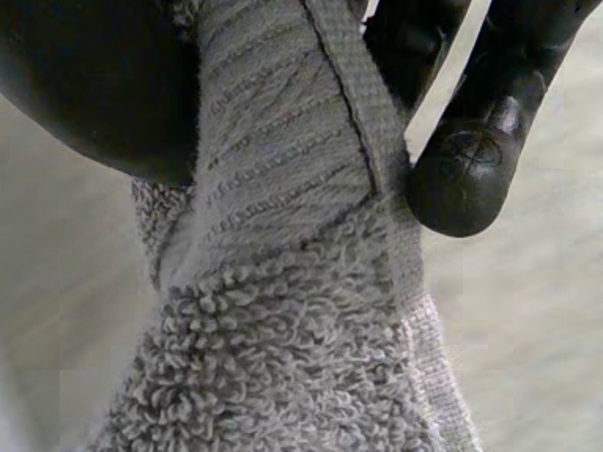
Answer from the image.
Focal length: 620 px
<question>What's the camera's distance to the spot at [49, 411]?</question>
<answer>I'd estimate 57.7 centimeters.</answer>
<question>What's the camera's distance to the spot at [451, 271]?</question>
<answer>I'd estimate 52.0 centimeters.</answer>
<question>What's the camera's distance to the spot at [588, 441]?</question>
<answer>I'd estimate 46.5 centimeters.</answer>
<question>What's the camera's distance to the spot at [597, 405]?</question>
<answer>I'd estimate 47.0 centimeters.</answer>
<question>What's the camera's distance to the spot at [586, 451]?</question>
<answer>I'd estimate 46.4 centimeters.</answer>
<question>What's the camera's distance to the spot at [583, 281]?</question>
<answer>I'd estimate 49.5 centimeters.</answer>
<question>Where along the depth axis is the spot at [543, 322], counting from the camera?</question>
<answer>Its depth is about 49.4 centimeters.</answer>
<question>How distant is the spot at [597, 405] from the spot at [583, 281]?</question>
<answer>roughly 9.3 centimeters</answer>
